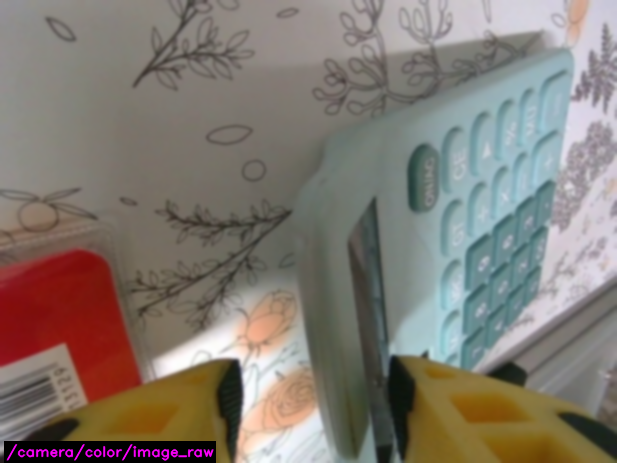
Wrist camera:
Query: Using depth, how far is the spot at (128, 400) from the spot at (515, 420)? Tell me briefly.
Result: It comes to 70 millimeters.
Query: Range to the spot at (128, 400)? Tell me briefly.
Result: It's roughly 70 millimeters from the lens.
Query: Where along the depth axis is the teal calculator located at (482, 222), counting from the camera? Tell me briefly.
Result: It's about 125 millimeters away.
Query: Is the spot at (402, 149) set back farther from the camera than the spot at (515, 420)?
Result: Yes.
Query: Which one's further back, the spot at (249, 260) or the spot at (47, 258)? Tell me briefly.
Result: It's the spot at (249, 260).
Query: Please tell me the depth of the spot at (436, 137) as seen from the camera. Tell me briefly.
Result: I'd estimate 97 millimeters.
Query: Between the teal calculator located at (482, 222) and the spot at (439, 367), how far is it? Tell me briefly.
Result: Just about 62 millimeters.
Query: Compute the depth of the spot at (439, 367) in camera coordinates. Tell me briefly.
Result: Looks like 81 millimeters.
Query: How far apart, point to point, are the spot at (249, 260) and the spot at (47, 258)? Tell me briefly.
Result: The distance is about 47 millimeters.
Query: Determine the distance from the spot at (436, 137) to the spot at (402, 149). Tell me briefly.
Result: Around 13 millimeters.
